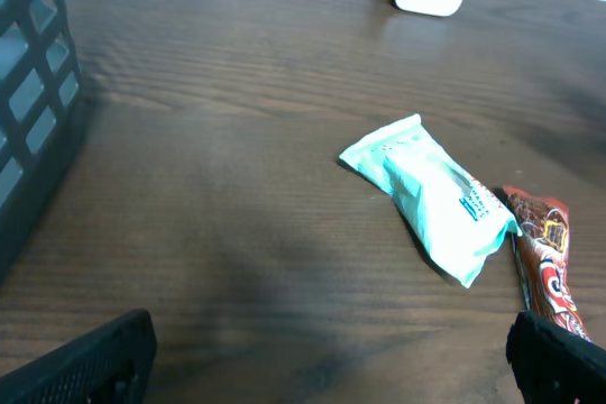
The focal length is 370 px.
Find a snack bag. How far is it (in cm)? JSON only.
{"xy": [459, 219], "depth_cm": 22.9}
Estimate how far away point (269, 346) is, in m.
0.193
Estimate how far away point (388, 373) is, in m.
0.197
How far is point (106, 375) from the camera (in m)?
0.078
